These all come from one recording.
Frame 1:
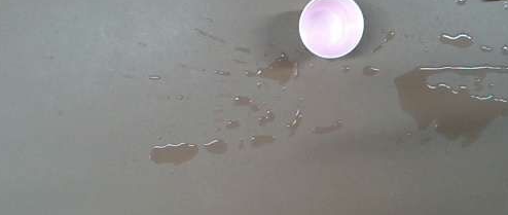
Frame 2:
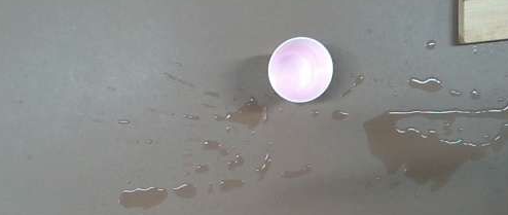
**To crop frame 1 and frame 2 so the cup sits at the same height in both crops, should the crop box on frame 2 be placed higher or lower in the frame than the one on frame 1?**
Lower.

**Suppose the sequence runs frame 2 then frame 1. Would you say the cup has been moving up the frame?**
Yes.

